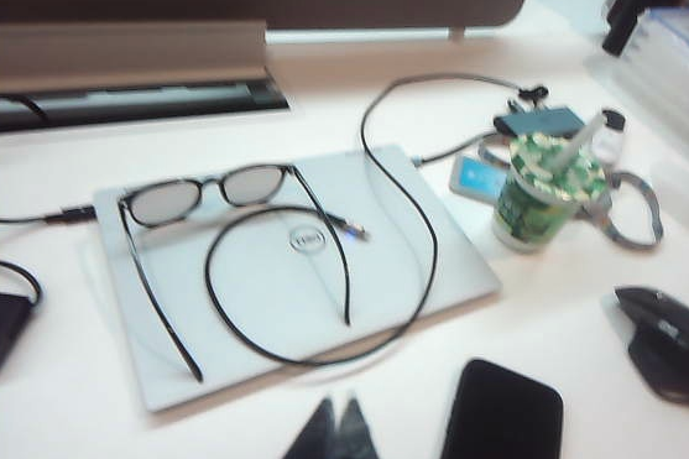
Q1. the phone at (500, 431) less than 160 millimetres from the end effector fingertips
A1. No.

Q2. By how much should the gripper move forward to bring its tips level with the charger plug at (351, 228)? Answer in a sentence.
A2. Projected onto the approach axis, the distance from the fingertips to the charger plug at (351, 228) comes to 14.4 inches.

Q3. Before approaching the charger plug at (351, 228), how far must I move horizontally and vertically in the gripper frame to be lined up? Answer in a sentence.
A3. To line the gripper up with the charger plug at (351, 228) in its own frame, it should move 1.3 inches left and 7.6 inches down.

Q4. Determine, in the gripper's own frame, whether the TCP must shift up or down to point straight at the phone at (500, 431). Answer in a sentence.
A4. To aim directly at the phone at (500, 431), the end effector must shift, in its own frame, down.

